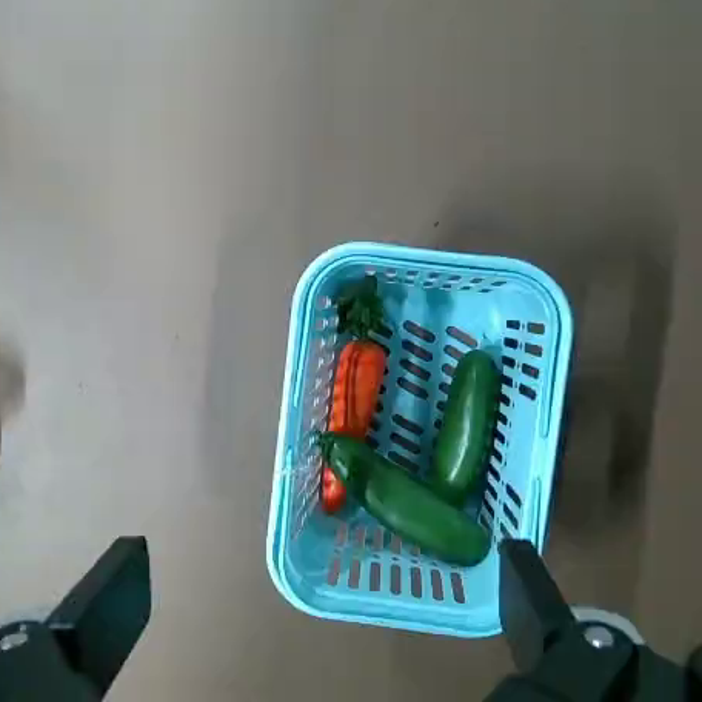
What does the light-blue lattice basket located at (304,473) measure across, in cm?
20.0 cm
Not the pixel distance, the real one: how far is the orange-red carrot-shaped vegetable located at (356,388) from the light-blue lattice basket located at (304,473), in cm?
9.3 cm
